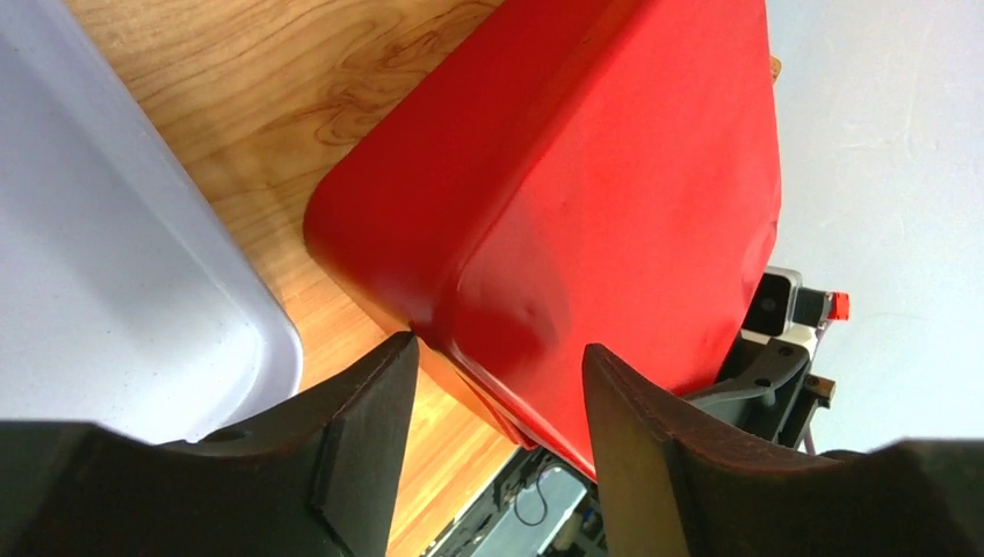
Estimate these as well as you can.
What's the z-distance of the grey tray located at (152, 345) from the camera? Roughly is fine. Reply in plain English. From the lens, the grey tray is about 13 centimetres away.
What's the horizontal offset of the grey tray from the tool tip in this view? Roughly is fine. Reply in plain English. The side-to-side move that centers the gripper on the grey tray is 9 centimetres left.
